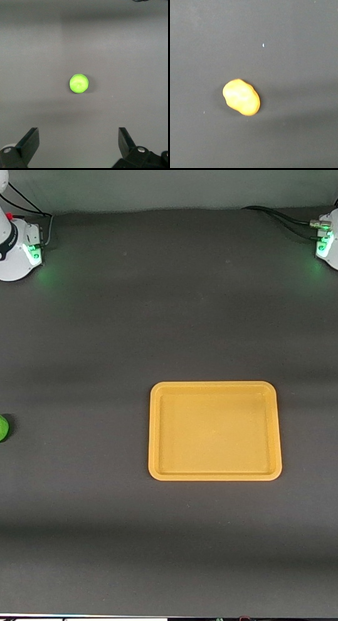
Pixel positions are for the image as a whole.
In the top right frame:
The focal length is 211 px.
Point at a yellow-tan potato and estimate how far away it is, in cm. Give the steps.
Position in the image: (241, 96)
Opposite edges: (224, 86), (259, 107)
Span in pixels = √((259 − 224)² + (107 − 86)²) = 41 px
Actual span ≈ 9.2 cm
Distance = focal length × actual span / span in pixels = 211 × 9.2 / 41 = 47.3 cm
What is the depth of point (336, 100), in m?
0.515
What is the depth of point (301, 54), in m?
0.485
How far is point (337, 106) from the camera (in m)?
0.521
